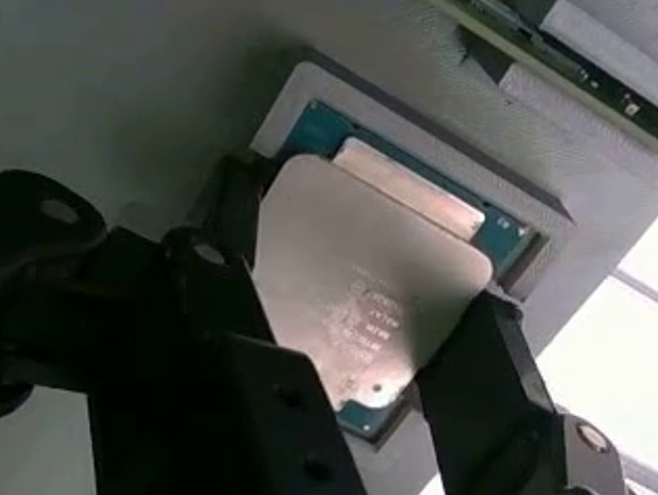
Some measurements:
How far off is the point at <99, 143> from whoever took this picture?
A. 8.3 cm B. 15.3 cm C. 51.3 cm D. 28.0 cm
Answer: B
What distance separates the point at <191, 9> from the camera?
A. 54.5 cm B. 14.3 cm C. 27.9 cm
Answer: B
Distance of the point at <370, 406> from the lens?
A. 38.9 cm B. 10.2 cm C. 24.9 cm D. 16.0 cm
Answer: D
Quick one: the point at <452, 316> or the point at <550, 422>, which is farther out from the camera?
A. the point at <550, 422> B. the point at <452, 316>
Answer: B
How far into the scene is the point at <512, 354>, counting from the camera?
A. 1.4 cm B. 6.5 cm C. 3.0 cm D. 13.8 cm
Answer: D
Need depth of the point at <255, 105> from the camera.
A. 8.1 cm B. 15.0 cm
Answer: B
